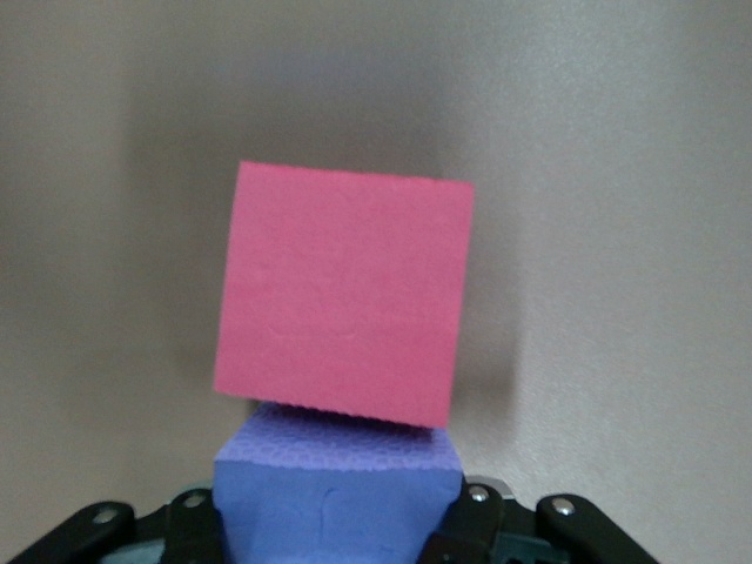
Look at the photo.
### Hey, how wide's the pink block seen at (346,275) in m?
0.057 m

